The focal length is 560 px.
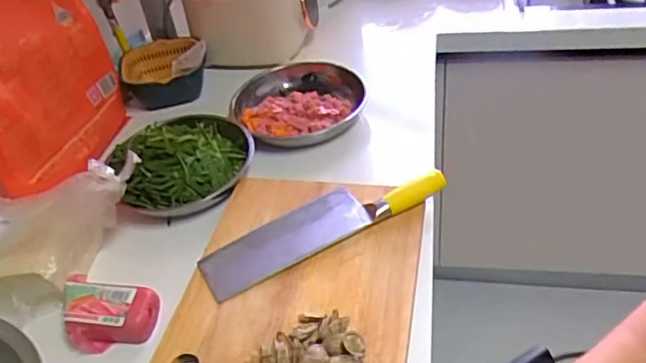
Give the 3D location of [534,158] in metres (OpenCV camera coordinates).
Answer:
(0.461, -0.051, 1.228)

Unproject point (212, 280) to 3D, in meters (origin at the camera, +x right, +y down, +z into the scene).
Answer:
(-0.126, 0.114, 0.647)

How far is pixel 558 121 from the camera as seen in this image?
1164 millimetres

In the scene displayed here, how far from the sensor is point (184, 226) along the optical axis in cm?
79.2

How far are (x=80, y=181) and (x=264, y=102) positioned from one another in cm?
35.8

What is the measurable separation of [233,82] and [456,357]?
1154 millimetres

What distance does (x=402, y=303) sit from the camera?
0.602 meters

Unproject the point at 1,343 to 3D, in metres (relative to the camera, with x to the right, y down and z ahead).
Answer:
(-0.318, 0.160, 0.558)

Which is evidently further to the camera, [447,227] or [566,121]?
[447,227]

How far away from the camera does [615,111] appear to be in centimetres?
115.5

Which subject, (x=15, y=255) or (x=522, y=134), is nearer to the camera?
(x=15, y=255)

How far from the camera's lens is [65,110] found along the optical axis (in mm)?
832

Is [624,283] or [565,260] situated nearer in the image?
[565,260]

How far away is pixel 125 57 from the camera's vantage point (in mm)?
1040

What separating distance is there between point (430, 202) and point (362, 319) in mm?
192

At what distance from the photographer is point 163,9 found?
1.071 m

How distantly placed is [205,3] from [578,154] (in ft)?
2.775

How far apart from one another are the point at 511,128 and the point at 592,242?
470 mm

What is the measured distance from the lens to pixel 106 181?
64.2cm

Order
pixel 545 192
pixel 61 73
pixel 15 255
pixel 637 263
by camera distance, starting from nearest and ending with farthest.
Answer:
pixel 15 255, pixel 61 73, pixel 545 192, pixel 637 263

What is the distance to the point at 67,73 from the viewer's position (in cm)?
82.0

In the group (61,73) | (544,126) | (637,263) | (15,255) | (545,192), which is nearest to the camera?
(15,255)

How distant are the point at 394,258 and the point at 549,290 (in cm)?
124.6
